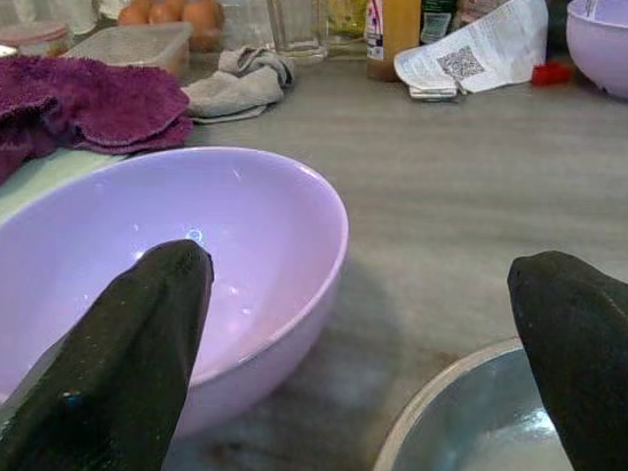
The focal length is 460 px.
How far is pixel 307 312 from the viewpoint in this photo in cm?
12.9

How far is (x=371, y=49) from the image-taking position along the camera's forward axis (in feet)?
1.454

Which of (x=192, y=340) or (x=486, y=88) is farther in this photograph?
(x=486, y=88)

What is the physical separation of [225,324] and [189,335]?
0.404 feet

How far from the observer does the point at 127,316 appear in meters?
0.067

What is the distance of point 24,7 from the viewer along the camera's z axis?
2.646ft

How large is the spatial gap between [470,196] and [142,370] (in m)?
0.252

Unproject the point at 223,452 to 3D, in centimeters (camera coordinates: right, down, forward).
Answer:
(-3.2, 7.7, 16.3)

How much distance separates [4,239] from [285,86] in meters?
0.332

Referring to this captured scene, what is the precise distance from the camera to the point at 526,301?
0.314ft

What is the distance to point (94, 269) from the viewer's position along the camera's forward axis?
206 mm

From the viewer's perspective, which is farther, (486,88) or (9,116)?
(486,88)

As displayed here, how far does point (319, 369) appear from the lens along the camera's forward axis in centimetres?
18.8

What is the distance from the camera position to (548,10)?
0.442m

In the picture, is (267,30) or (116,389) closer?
(116,389)

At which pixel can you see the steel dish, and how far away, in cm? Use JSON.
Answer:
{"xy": [485, 447], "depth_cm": 14.4}

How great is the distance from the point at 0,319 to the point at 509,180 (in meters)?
0.277

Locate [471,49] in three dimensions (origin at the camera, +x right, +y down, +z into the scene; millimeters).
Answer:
(147, -173, 432)
